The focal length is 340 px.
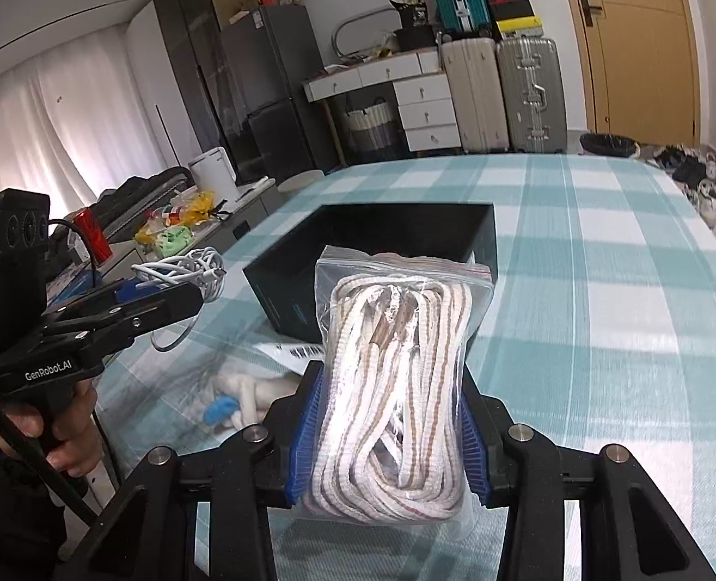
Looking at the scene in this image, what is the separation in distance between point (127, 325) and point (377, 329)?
127 mm

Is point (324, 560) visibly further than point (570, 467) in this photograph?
Yes

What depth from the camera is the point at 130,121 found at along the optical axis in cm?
263.9

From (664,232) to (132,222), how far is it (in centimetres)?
208.0

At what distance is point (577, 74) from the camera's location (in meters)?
1.496

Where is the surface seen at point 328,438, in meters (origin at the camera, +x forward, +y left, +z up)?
(0.093, 0.010, -0.044)

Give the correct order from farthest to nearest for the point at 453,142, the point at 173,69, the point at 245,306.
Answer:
1. the point at 173,69
2. the point at 453,142
3. the point at 245,306

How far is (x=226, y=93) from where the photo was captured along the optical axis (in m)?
2.273

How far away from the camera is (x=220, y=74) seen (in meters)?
2.155

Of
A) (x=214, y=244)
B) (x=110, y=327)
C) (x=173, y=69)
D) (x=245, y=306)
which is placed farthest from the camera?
(x=173, y=69)

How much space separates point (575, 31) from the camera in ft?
4.249

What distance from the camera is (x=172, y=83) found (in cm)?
239.8

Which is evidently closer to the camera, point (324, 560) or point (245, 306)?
point (324, 560)

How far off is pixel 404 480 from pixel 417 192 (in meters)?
0.462

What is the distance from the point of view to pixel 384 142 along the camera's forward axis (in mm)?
2072

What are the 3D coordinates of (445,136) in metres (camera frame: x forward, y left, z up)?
(1.838, -0.517, 0.941)

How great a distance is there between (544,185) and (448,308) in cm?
40.1

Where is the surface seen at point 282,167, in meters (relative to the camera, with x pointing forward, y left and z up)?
(2.504, 0.618, 0.974)

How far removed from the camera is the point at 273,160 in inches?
98.36

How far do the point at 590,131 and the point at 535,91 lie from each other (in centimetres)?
74.1

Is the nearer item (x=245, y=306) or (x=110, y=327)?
(x=110, y=327)

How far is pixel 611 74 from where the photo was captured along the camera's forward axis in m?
1.356

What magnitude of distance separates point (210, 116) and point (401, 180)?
9.038ft
